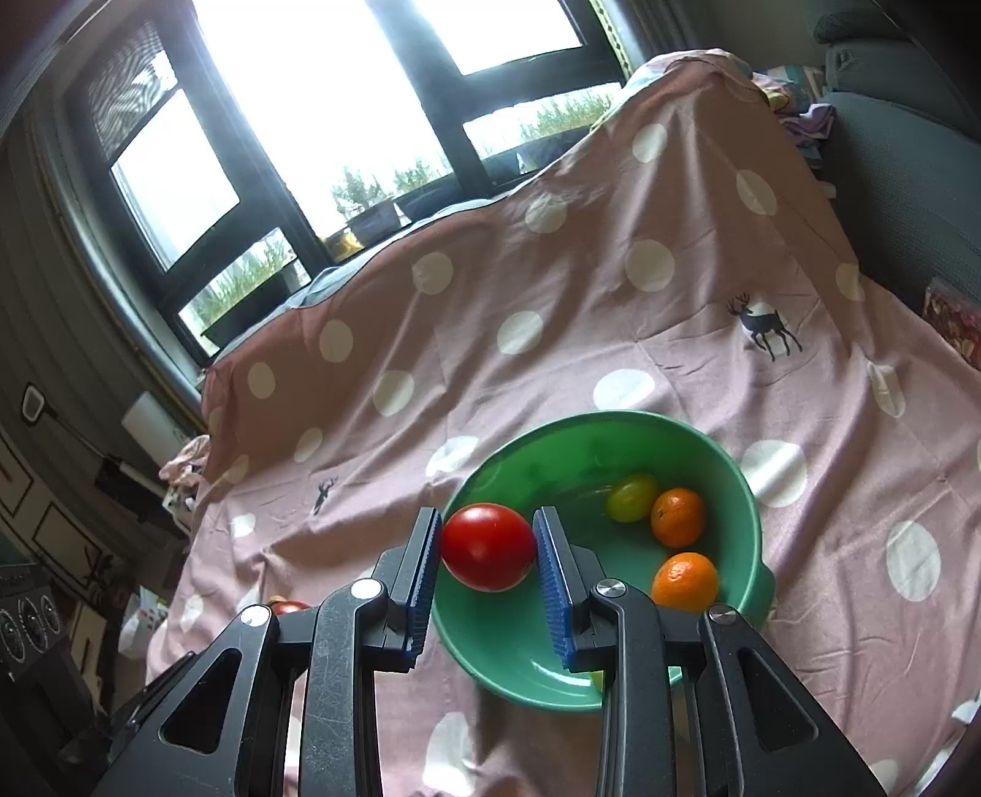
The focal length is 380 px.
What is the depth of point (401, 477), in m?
0.42
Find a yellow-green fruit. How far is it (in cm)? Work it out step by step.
Pixel: (631, 499)
Edges: (620, 522), (643, 473)
Size in the image = √((643 − 620)² + (522 − 473)²) = 54 px
Actual size ≈ 4.0 cm
Depth = focal length × actual size / size in the image = 380 × 4.0 / 54 = 28.1 cm
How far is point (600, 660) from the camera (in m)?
0.06
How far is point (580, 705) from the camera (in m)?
0.13
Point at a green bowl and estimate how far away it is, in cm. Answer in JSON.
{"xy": [567, 463], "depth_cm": 29.7}
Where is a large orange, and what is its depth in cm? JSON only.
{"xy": [686, 582], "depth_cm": 18.5}
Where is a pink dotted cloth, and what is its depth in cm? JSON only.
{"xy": [584, 292], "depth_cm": 47.3}
